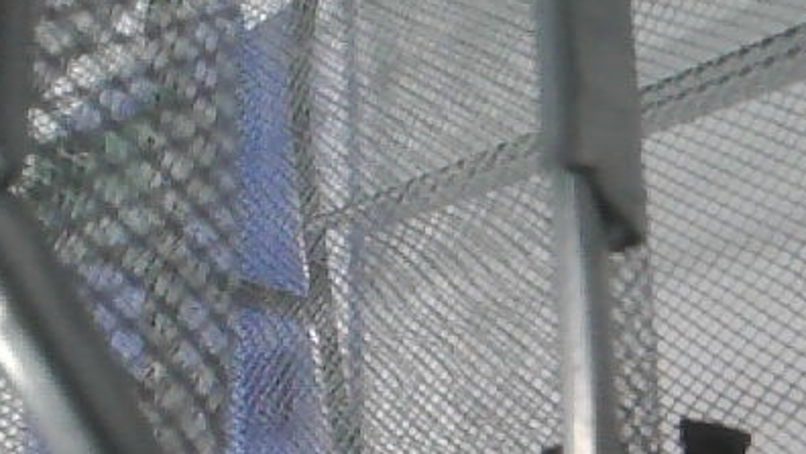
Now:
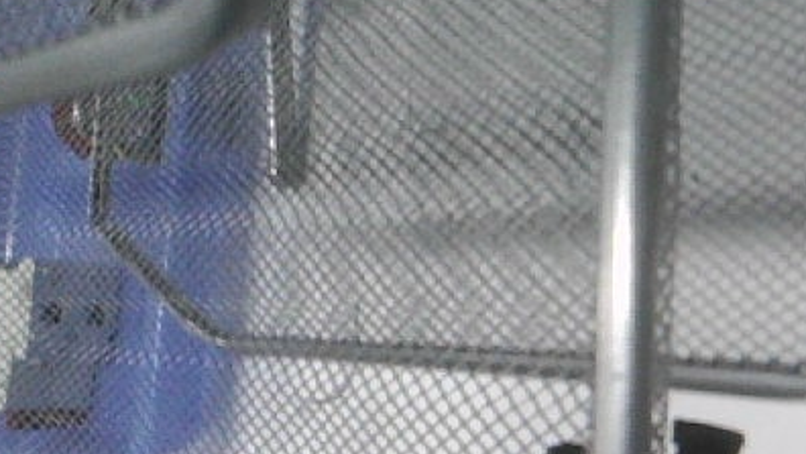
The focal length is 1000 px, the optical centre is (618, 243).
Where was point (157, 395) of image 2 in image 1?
out of view
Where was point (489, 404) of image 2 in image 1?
out of view
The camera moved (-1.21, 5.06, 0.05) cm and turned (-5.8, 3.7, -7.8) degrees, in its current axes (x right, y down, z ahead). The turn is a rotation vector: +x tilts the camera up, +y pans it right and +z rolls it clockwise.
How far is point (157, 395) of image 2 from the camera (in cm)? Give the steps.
Match in image 1: out of view, so can't triangulate
Estimated depth ≈ 35.5 cm
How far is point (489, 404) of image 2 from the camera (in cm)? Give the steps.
Match in image 1: out of view, so can't triangulate
Estimated depth ≈ 28.2 cm
